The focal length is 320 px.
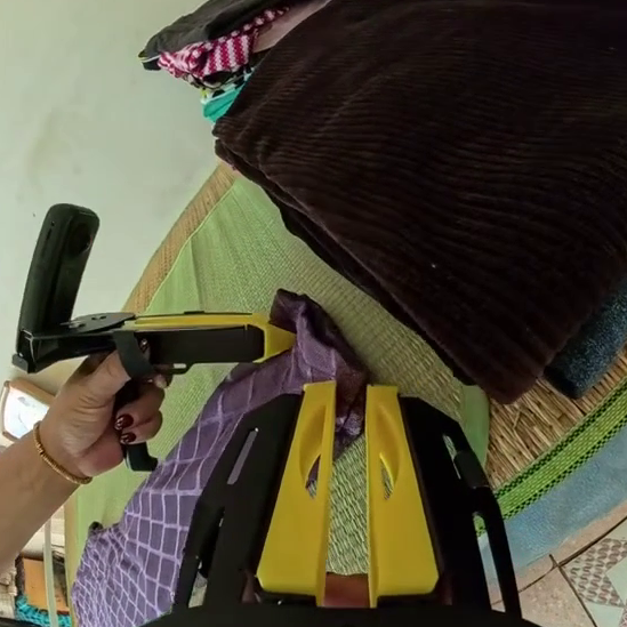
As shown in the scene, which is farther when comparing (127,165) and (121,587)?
(127,165)

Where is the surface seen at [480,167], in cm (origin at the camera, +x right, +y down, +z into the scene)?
(5.8, -5.7, 10.5)

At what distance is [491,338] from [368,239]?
5.5cm

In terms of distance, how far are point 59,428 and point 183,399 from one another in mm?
194

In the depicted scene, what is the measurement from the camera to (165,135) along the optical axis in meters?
0.708

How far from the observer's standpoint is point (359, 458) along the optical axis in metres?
0.170

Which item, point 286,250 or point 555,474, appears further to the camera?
point 286,250

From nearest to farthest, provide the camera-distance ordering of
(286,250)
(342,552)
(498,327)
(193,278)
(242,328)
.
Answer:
(498,327) → (342,552) → (242,328) → (286,250) → (193,278)

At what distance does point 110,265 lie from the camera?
82.5cm

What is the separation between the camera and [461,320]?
83 mm

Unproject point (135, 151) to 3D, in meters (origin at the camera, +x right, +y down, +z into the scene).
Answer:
(-0.433, -0.419, 0.700)

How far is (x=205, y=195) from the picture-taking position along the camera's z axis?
73.8 cm

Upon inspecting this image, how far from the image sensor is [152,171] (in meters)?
0.747

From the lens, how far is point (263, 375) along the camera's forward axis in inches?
9.19

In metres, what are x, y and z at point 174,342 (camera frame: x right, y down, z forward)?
(-0.089, 0.015, 0.196)

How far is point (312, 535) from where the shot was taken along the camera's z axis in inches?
2.31

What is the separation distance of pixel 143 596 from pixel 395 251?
1.396 ft

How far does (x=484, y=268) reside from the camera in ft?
0.279

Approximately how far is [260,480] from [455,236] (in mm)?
91

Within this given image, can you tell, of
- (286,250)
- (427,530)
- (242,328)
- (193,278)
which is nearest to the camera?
(427,530)

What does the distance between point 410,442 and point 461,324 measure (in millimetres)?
36

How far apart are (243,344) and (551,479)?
18.9 cm
